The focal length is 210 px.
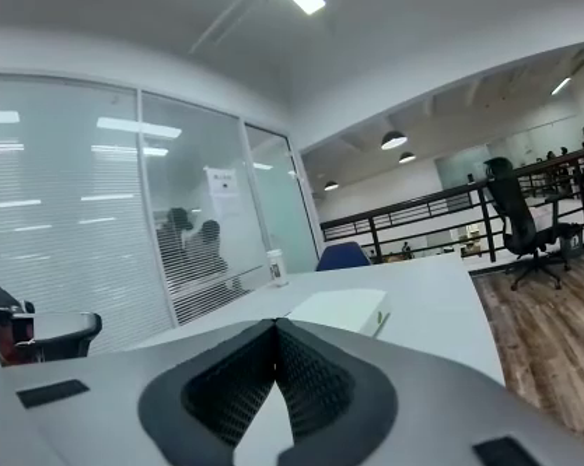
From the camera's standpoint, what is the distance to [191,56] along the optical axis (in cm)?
151.4

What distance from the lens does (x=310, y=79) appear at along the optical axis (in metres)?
2.506

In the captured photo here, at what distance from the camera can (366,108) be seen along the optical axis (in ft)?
7.341

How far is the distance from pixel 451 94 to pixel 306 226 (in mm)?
5031

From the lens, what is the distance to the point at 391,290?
711mm

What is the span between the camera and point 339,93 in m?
2.367

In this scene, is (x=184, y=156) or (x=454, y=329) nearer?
(x=454, y=329)

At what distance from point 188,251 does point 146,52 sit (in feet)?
5.593

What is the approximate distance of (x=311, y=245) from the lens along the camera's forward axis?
2782 millimetres

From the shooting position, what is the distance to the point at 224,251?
64.90 inches

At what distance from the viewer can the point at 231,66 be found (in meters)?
1.938

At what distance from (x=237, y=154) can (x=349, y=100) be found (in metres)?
1.609

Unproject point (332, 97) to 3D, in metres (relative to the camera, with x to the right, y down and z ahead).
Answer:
(0.555, -1.751, 2.421)

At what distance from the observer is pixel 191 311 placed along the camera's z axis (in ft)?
4.359

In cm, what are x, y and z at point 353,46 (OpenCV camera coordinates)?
(85.0, -238.1, 211.7)

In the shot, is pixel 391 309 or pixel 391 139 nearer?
pixel 391 309

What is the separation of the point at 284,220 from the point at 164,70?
6.278ft

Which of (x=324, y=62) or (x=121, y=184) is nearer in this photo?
(x=121, y=184)

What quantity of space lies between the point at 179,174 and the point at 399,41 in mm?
2892

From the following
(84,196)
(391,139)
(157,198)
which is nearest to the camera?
(84,196)

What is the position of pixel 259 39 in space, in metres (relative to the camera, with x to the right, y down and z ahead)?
(-0.361, -2.373, 1.984)

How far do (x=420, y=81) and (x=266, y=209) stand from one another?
2264mm

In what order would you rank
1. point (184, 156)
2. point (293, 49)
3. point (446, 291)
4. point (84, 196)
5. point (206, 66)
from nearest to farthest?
point (446, 291) → point (84, 196) → point (184, 156) → point (206, 66) → point (293, 49)
